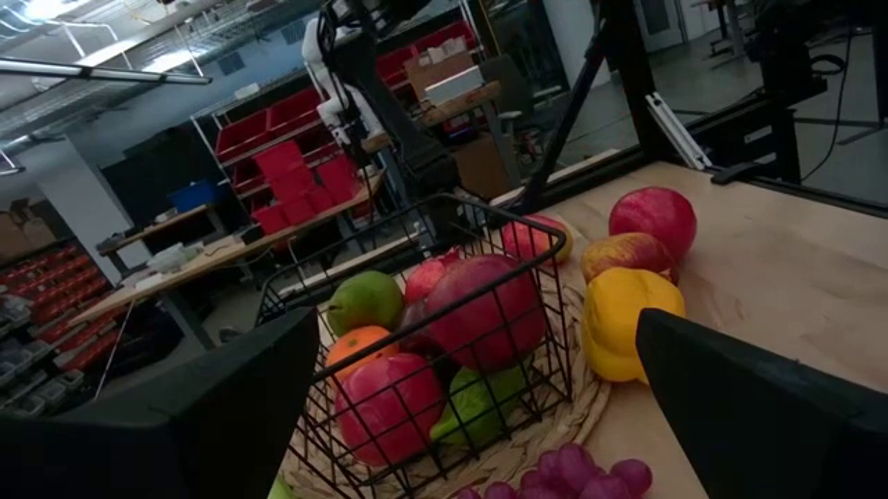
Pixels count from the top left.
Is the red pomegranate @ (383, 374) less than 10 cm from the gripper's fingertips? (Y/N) N
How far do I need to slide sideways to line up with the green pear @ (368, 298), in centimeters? left 8.9 cm
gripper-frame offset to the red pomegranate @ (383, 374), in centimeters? left 5.5 cm, down 12.7 cm and forward 16.4 cm
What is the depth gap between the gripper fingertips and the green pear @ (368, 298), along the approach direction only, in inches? 12.0 in
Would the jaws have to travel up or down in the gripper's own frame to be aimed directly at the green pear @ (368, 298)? down
